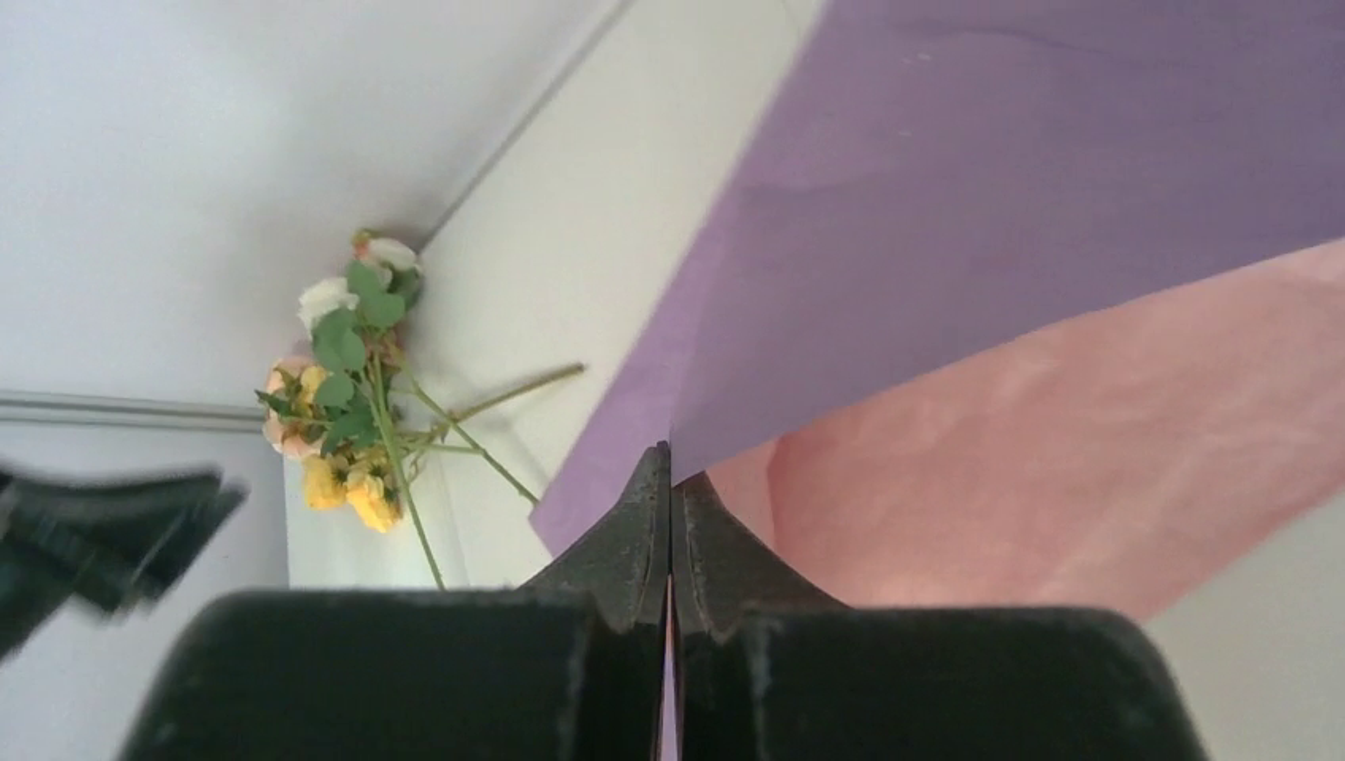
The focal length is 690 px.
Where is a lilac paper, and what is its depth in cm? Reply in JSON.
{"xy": [1025, 159], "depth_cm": 31.0}
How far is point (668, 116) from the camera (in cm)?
47.4
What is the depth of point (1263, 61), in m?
0.251
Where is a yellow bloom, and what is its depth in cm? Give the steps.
Position in the image: (367, 492)
Opposite edges: (350, 471), (391, 526)
Span in pixels = √((391 - 350)² + (526 - 471)²) = 69 px
True span ≈ 6.7 cm
Distance = focal length · true span / span in pixels = 690 · 6.7 / 69 = 67.0 cm
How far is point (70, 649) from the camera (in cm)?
75.2
